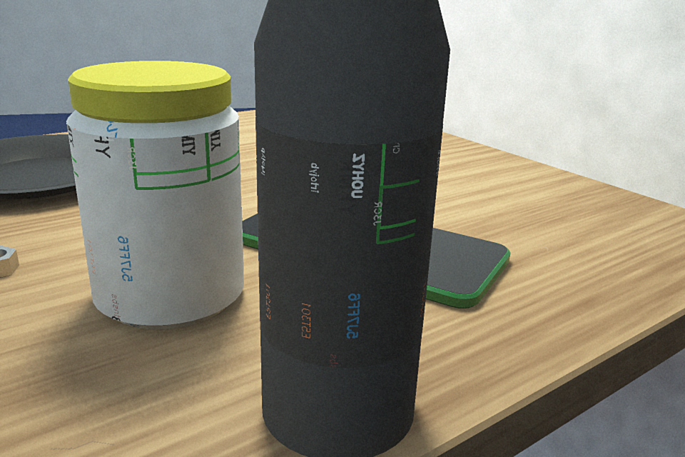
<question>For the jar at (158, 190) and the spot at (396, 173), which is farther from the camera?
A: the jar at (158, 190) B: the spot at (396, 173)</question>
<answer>A</answer>
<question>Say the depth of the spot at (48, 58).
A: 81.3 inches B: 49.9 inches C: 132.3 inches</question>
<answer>C</answer>
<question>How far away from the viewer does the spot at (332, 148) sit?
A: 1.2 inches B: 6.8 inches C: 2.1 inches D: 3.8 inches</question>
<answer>B</answer>
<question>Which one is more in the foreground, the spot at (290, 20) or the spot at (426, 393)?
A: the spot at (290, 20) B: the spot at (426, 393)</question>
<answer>A</answer>
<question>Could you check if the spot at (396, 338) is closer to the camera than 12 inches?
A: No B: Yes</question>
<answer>B</answer>
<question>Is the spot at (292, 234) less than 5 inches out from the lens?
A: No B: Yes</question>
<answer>A</answer>
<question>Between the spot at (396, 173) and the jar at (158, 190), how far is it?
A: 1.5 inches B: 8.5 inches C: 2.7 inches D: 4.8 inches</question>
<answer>D</answer>
